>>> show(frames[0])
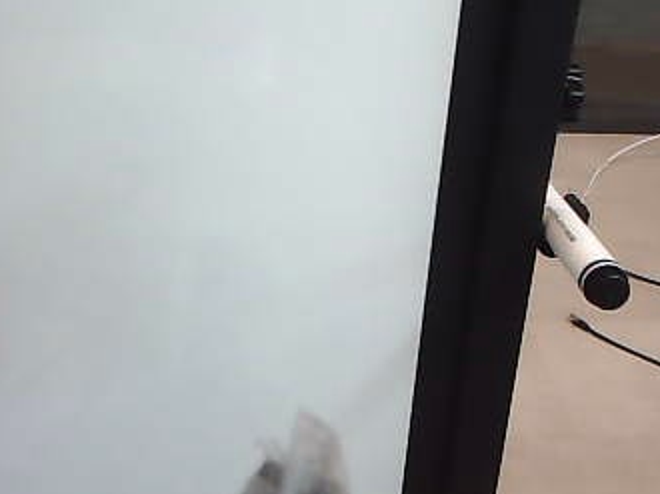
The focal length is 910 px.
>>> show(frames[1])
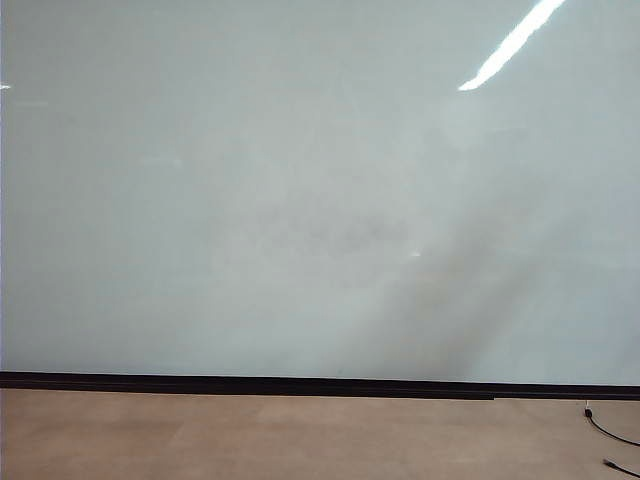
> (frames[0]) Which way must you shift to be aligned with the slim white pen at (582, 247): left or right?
Right
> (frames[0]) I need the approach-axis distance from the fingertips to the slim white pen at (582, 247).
Approx. 0.177m
